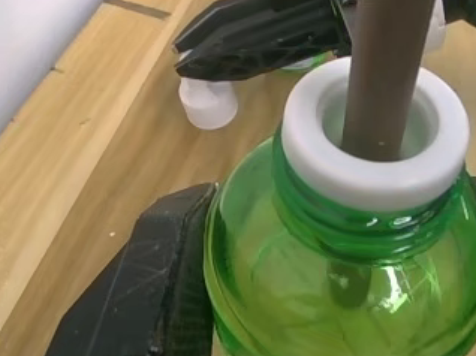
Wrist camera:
The estimated width of the small white cap at pixel (210, 103) is 3 cm.
Weighing the small white cap at pixel (210, 103) against the bottle for camera distance, the nearer is the bottle.
